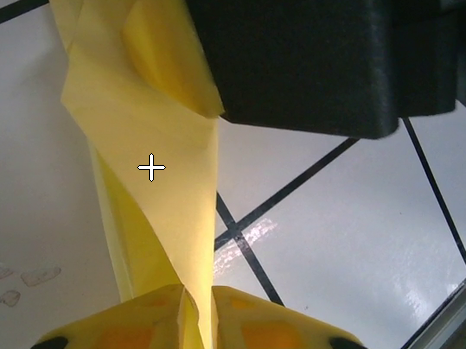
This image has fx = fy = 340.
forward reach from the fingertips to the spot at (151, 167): 3.0 cm
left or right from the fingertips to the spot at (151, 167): left
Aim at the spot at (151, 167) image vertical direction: up
